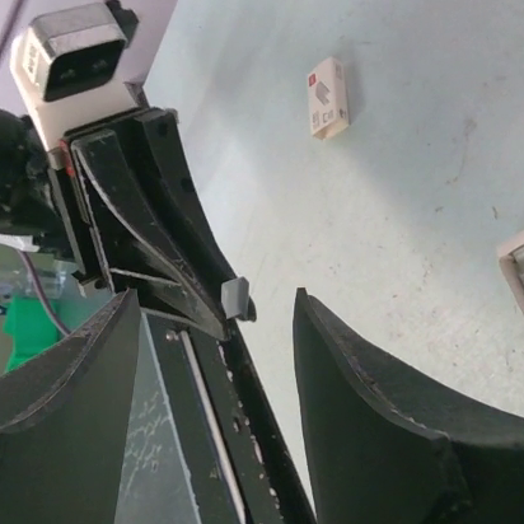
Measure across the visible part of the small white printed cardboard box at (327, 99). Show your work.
True size ~ 5.9 cm
Edges: (324, 60), (331, 136)
Size in the image = sqrt((331 - 324)**2 + (136 - 60)**2) = 76 px
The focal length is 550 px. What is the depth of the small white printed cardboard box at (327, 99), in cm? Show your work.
Depth = focal length * true size / size in the image = 550 * 5.9 / 76 = 42.7 cm
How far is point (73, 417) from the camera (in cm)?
7.9
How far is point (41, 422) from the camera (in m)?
0.067
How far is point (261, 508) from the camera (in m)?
0.450
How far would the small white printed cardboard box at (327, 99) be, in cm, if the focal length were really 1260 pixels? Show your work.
Depth = focal length * true size / size in the image = 1260 * 5.9 / 76 = 97.8 cm
